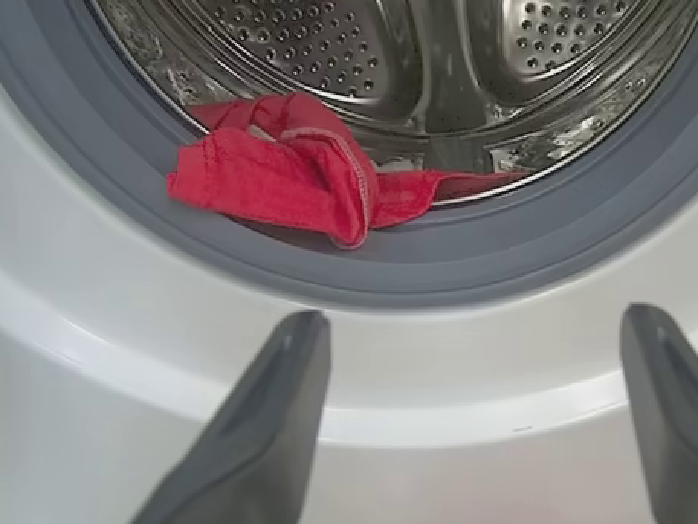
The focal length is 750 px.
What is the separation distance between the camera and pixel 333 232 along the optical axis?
0.411 metres

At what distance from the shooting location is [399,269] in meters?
0.417

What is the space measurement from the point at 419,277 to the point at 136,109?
0.175 m

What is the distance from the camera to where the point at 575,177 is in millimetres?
371

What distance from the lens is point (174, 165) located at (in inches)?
16.36

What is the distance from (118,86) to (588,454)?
13.46 inches

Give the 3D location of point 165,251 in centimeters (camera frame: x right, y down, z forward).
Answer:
(-9.7, -0.6, 42.7)

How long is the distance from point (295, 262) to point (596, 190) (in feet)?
0.564

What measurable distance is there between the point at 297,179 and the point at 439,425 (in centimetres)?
17.0

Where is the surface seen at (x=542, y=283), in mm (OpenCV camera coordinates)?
(110, 12, 404)

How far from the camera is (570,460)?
445 mm

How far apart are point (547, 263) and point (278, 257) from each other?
0.151 meters

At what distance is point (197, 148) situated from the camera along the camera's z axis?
0.411m

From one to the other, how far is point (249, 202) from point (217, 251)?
1.53 inches

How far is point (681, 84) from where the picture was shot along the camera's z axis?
32.9 centimetres

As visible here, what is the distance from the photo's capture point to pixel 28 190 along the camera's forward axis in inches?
16.13

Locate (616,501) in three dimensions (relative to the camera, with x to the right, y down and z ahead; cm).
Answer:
(17.6, 15.8, 46.2)

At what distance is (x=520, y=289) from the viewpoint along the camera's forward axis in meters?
0.409
